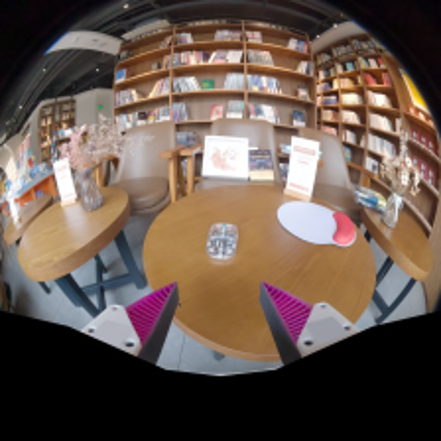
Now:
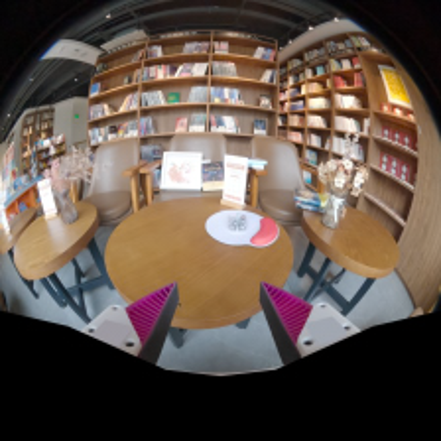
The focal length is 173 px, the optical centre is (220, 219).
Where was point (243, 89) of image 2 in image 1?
[280, 79]
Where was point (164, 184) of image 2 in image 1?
[206, 170]
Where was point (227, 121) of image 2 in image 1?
[266, 110]
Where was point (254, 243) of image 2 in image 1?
[338, 241]
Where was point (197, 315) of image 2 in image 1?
hidden
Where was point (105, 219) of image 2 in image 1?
[137, 207]
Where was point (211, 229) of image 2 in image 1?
[286, 223]
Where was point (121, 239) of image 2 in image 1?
[166, 232]
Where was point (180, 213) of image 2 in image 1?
[240, 202]
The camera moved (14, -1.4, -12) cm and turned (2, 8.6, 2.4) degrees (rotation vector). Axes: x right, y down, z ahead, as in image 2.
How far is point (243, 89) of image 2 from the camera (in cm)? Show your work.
Match in image 1: (280, 79)
Lens distortion: too large to triangulate
Depth: about 189.3 cm
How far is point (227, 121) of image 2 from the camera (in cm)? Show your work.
Match in image 1: (266, 110)
Lens distortion: too large to triangulate
Depth: about 190.3 cm
